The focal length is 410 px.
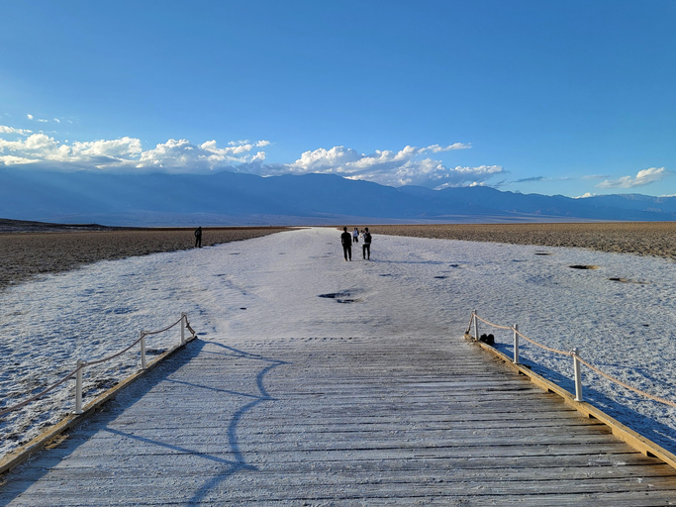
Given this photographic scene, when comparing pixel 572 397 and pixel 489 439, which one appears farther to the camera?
pixel 572 397

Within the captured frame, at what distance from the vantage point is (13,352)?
8.45 meters

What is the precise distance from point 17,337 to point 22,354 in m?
1.56

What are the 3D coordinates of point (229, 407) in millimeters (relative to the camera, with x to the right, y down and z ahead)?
(-1393, 1974, 5196)

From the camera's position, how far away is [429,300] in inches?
520

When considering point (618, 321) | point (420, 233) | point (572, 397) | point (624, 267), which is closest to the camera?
point (572, 397)

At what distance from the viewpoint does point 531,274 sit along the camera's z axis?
59.3ft

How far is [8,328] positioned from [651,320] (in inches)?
655

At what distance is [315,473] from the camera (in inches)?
147

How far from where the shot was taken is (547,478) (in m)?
3.61

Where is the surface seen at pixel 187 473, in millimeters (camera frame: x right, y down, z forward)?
(-1402, 2055, 3784)

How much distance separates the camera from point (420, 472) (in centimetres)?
373

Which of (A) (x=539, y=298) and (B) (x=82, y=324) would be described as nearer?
(B) (x=82, y=324)

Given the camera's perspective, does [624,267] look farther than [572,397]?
Yes

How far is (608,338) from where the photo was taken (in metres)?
9.39

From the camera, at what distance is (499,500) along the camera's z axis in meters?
3.36

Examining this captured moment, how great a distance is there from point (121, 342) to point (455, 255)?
2118cm

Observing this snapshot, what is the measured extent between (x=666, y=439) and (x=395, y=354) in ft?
12.9

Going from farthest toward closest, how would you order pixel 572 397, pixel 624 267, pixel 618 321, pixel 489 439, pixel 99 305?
1. pixel 624 267
2. pixel 99 305
3. pixel 618 321
4. pixel 572 397
5. pixel 489 439

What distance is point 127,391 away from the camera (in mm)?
5714

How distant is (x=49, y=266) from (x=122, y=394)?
2095cm

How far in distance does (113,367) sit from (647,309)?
1391cm

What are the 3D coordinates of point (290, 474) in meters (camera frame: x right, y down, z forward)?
(-0.44, 2.04, 3.74)
